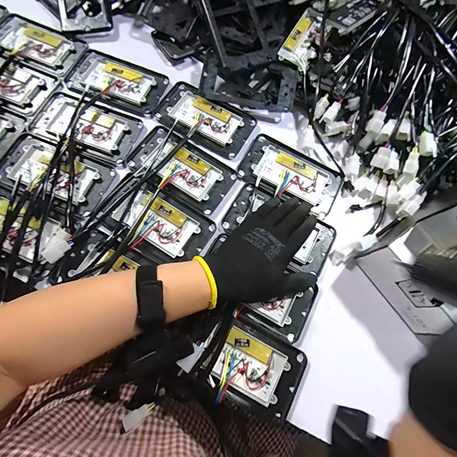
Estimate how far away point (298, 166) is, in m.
0.41
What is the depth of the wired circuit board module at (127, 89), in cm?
45.2
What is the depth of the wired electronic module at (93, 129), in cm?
41.5
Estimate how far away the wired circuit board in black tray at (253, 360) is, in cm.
32.0
